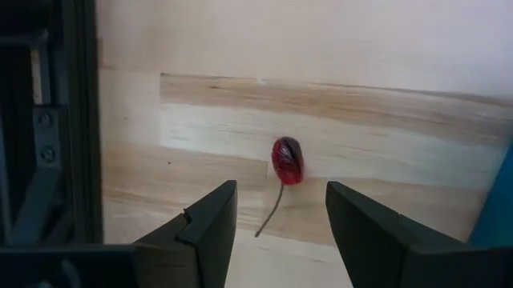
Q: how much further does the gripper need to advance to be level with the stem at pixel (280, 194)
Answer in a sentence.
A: The forward distance from the fingertips along the tool axis to the stem at pixel (280, 194) is 3.3 cm.
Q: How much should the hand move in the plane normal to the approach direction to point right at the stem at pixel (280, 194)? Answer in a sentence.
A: In the end effector's frame, pointing the fingers straight at the stem at pixel (280, 194) calls for a shift of 0.2 cm right and 2.0 cm down.
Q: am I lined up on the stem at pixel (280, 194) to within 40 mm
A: yes
